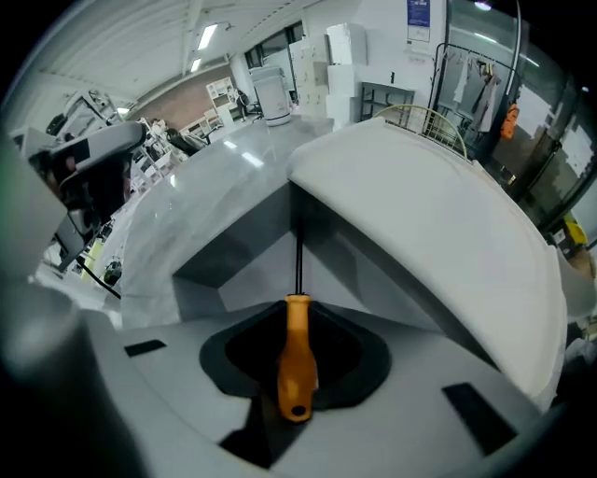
Query: Tell me the distance from the viewpoint to the surface at (223, 188). Report lengths in cm.
Result: Approximately 22.5 cm.
Query: Of the surface at (251, 159) and the surface at (201, 135), which has the smaller depth?
Result: It's the surface at (251, 159).
Query: Judging by depth only, is the surface at (329, 113) nearer to the viewer than the surface at (278, 155)? (Y/N)
Result: N
Query: how far away is the surface at (246, 163) from the camera in this shot
Report lengths in cm.
Result: About 25.7 cm.
Query: depth of the surface at (259, 153)
Report lengths in cm.
Result: Close to 27.3 cm.
